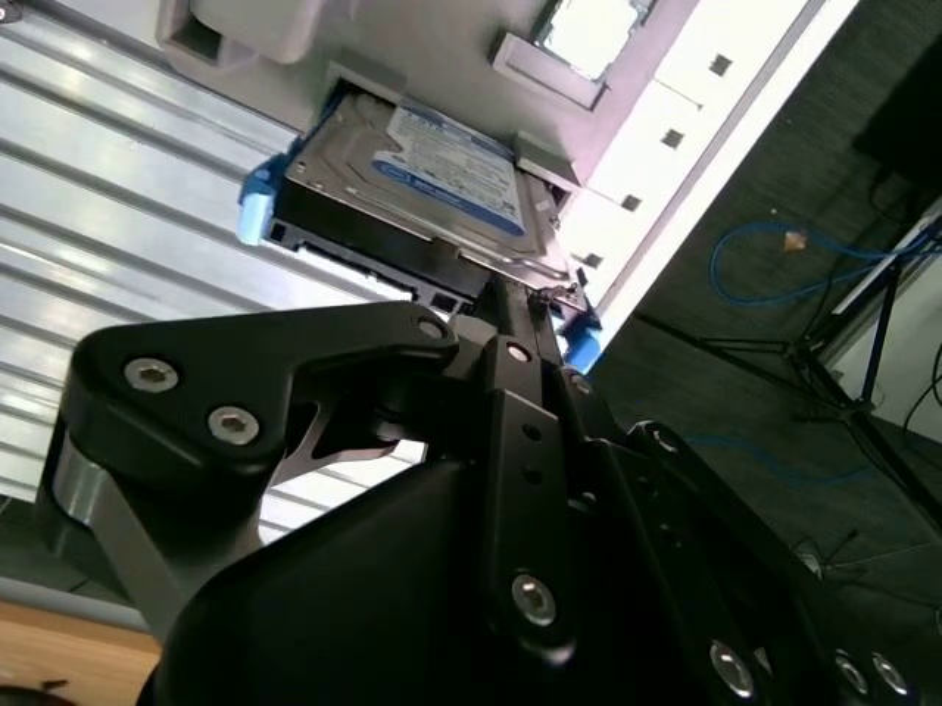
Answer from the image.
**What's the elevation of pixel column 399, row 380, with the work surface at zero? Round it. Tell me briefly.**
It's 0.23 meters up.

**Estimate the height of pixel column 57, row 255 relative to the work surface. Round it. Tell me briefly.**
It's 0.00 meters up.

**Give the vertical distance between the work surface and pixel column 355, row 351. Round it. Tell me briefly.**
It's 0.24 meters up.

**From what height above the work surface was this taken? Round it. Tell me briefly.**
The camera is at 0.32 meters.

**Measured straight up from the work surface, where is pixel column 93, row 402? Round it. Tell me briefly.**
Its height is 0.26 meters.

